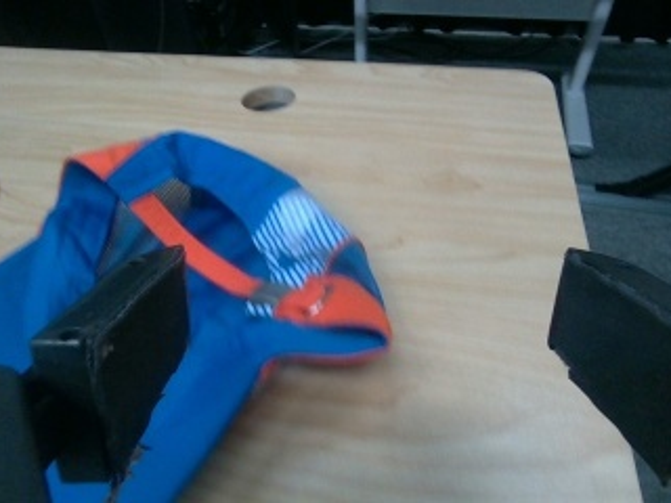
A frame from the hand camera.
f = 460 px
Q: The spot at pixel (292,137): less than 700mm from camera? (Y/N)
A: Y
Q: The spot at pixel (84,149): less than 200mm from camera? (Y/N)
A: N
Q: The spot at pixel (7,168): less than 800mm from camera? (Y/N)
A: Y
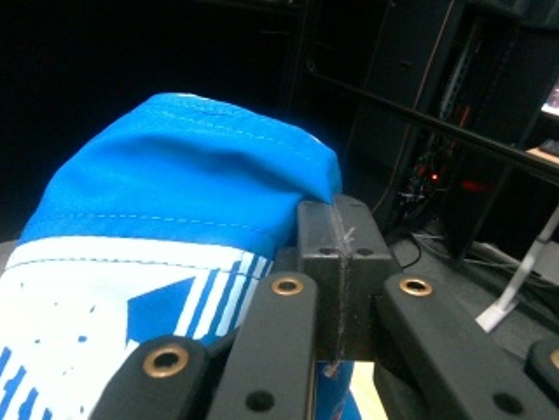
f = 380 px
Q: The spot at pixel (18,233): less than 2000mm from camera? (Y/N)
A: Y
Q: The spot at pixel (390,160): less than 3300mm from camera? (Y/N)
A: Y
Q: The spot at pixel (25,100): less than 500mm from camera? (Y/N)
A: N
